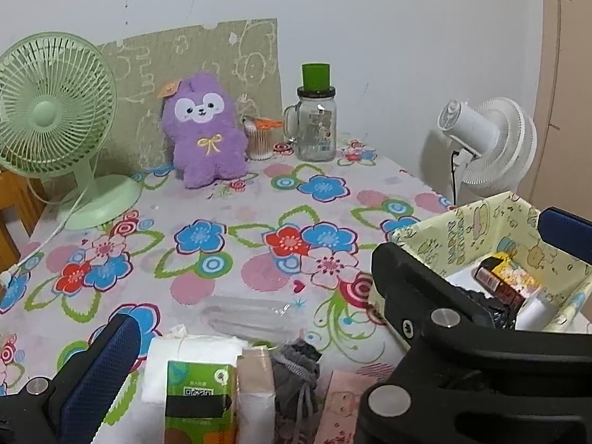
**Which has fewer pixel columns between it and the image's right edge: the pink packet at (337, 427) or the purple plush toy? Format: JSON**
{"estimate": "the pink packet"}

**Panning a tight window horizontally from the pink packet at (337, 427) toward the purple plush toy: is that a pan to the right or left? Format: JSON**
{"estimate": "left"}

**In a right-to-left scan of the image, is the green tissue pack met after or before the midpoint? Format: JSON**
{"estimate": "after"}

**If a sensor reports each object's distance from the lens in meters, which reading would be lower, the purple plush toy or the green tissue pack? Format: JSON**
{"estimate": "the green tissue pack"}

